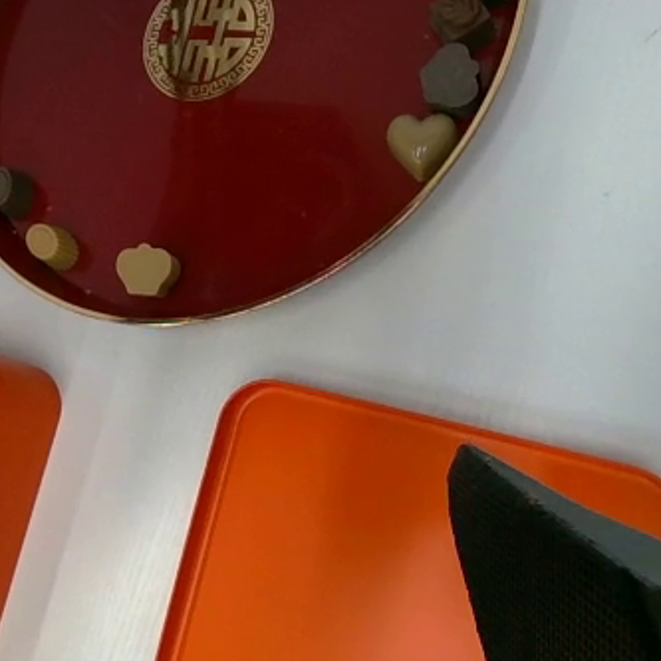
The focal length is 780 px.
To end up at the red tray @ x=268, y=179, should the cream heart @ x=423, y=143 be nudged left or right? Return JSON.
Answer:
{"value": "left"}
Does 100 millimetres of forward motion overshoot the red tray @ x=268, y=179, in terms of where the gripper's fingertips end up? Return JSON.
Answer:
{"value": false}
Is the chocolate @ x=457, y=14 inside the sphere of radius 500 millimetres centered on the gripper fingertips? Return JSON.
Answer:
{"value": true}
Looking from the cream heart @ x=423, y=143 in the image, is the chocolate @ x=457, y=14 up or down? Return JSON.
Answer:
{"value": "up"}
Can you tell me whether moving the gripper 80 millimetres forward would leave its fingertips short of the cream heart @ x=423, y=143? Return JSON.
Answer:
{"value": true}
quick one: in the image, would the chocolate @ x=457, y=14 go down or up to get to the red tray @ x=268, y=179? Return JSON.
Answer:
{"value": "down"}
